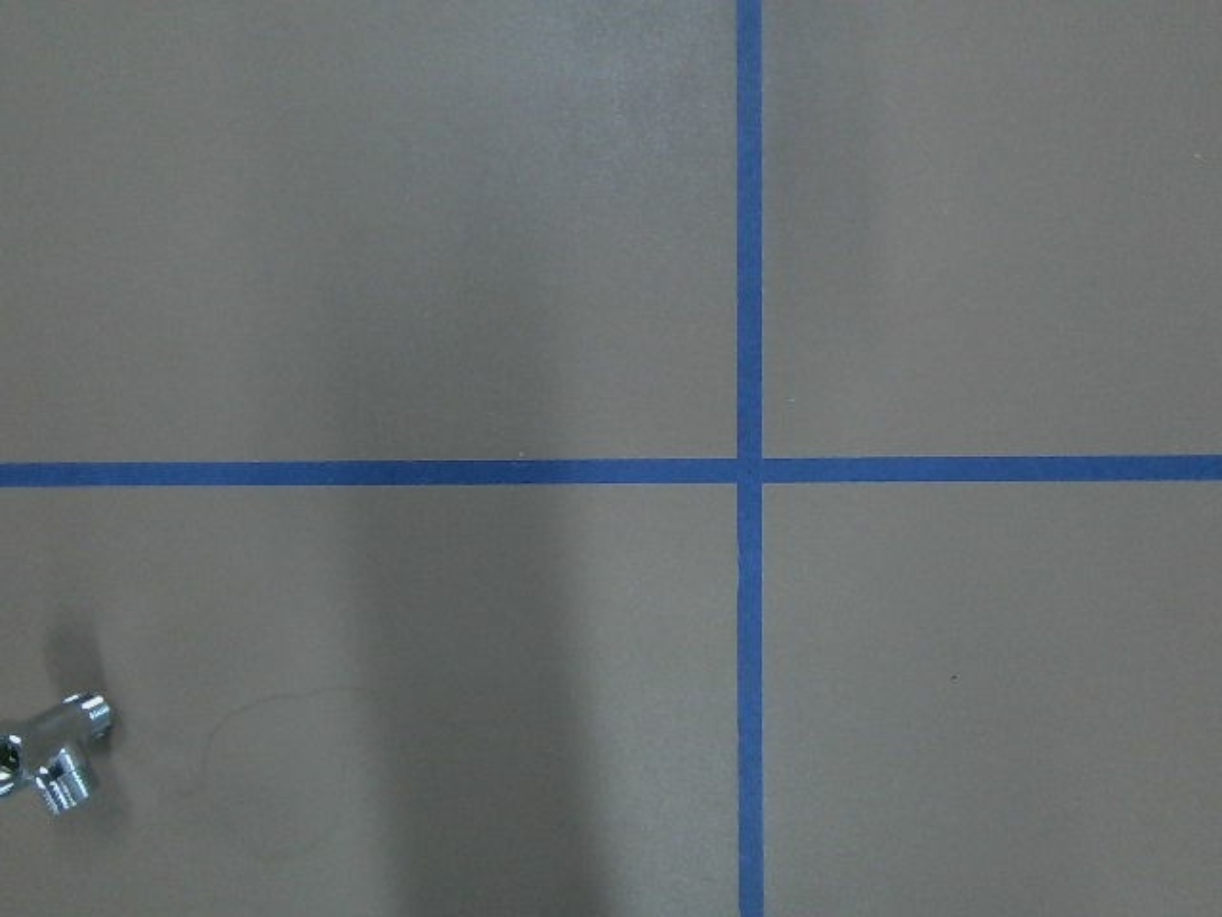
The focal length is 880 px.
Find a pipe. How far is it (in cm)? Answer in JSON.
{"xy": [46, 755], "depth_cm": 32.9}
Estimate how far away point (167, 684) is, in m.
0.370
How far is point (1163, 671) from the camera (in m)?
0.354
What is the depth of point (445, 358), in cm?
36.2
